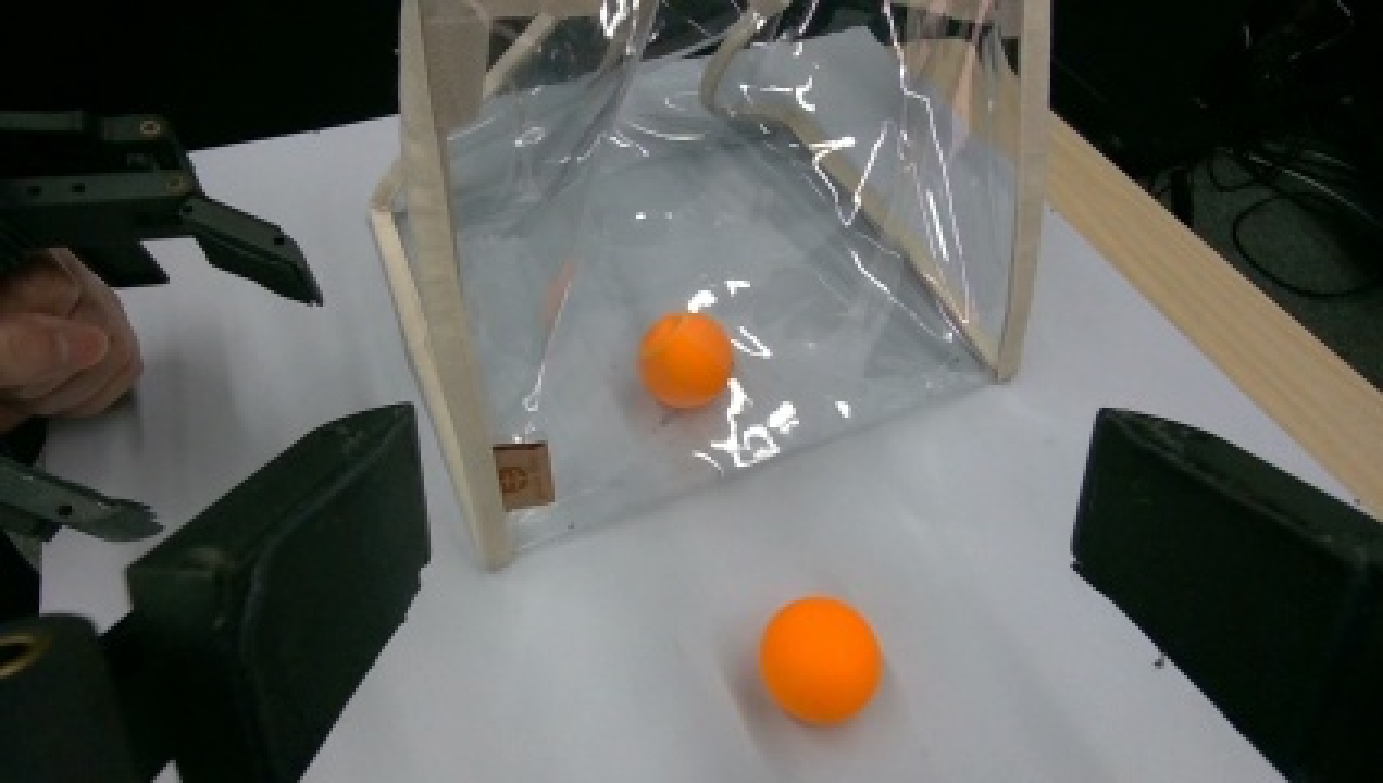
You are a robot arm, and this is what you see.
Prompt: Suppose a light puff of air blows the orange ball seen at (820, 647) slightly toward the camera's right. Do the orange ball seen at (820, 647) and the brown label seen at (520, 458) end up further apart or closer together?
Response: Further apart.

Prompt: If I drag the brown label seen at (520, 458) straight away from the orange ball seen at (820, 647), which way does it move in the image, right or left?
Response: Left.

